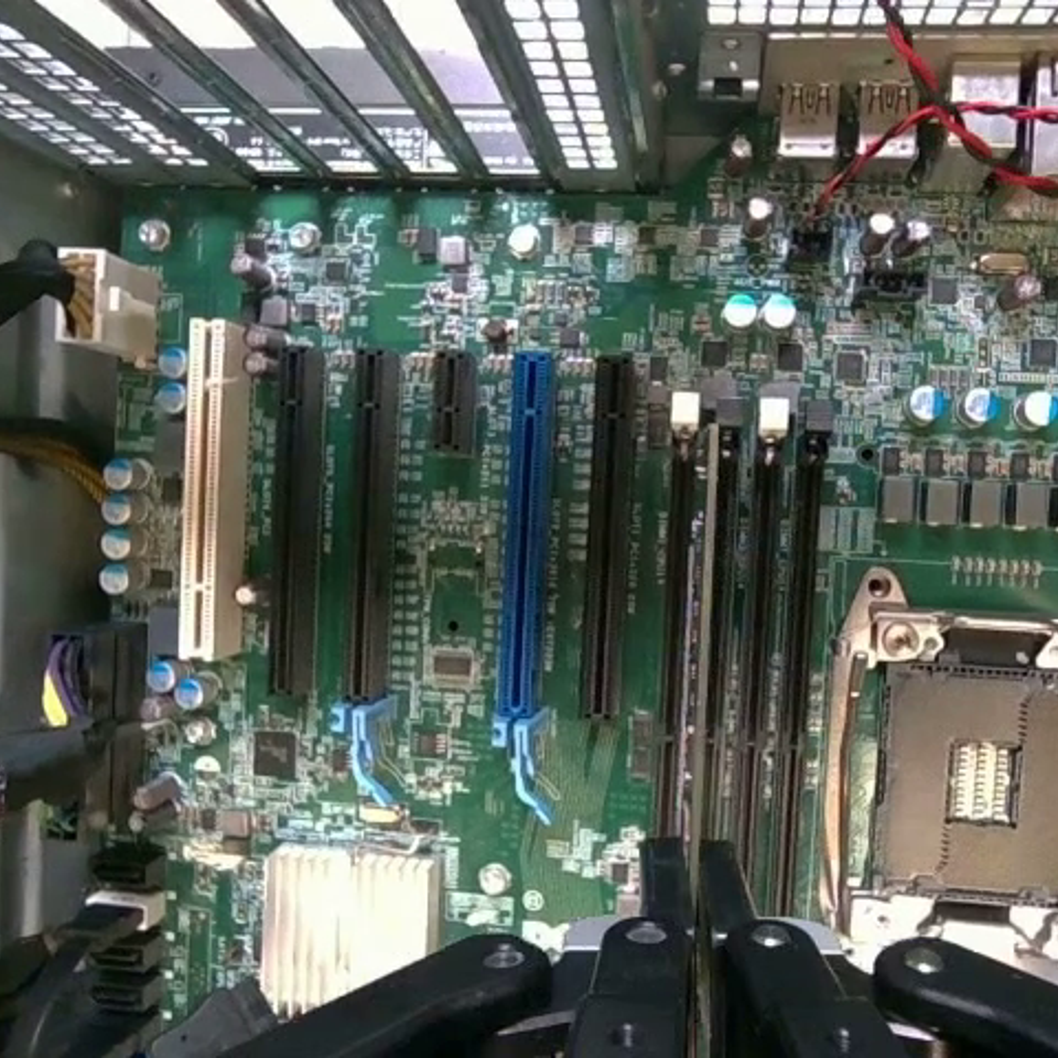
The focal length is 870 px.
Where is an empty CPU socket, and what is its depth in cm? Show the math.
Location: (986, 774)
Endpoints: (977, 897), (993, 669)
Span in the image = sqrt((993 - 977)^2 + (897 - 669)^2) = 229 px
Actual span: about 5.7 cm
Distance from the camera = focal length * actual span / span in the image = 870 * 5.7 / 229 = 21.7 cm
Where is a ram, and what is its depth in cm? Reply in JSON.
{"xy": [704, 662], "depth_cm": 21.6}
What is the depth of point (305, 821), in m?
0.233
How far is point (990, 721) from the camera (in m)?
0.213
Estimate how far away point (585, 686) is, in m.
0.217
